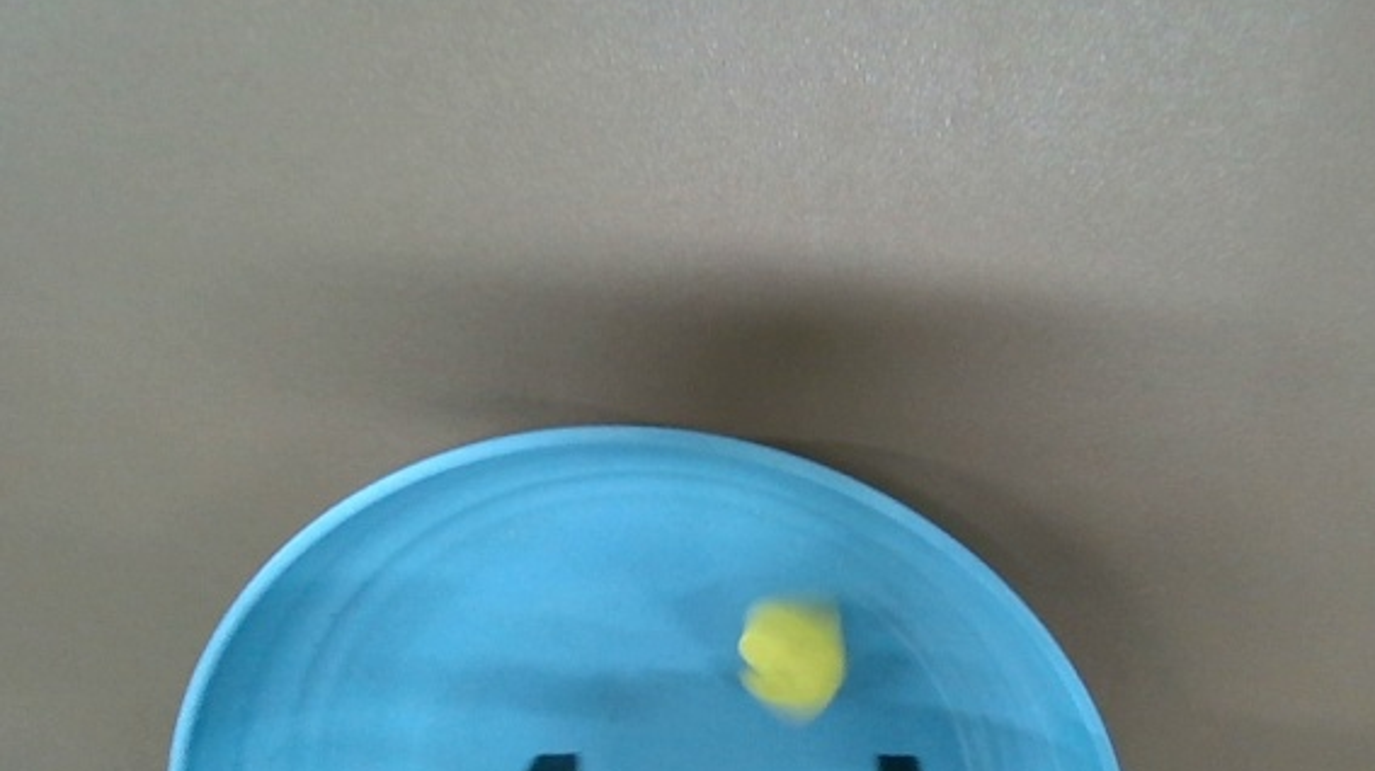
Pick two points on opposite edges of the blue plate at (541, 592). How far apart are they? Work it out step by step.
Physical size: about 18.0 cm
Edge pixels: (178, 722), (1099, 722)
Apparent size = 1099 - 178 = 921 px
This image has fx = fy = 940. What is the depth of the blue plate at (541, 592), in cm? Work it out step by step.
Depth = focal length * physical size / apparent size = 940 * 18.0 / 921 = 18.4 cm
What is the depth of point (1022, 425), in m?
0.189
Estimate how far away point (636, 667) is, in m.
0.200
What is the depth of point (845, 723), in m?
0.200
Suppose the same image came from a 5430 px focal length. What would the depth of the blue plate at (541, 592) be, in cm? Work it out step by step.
Depth = focal length * physical size / apparent size = 5430 * 18.0 / 921 = 106.1 cm
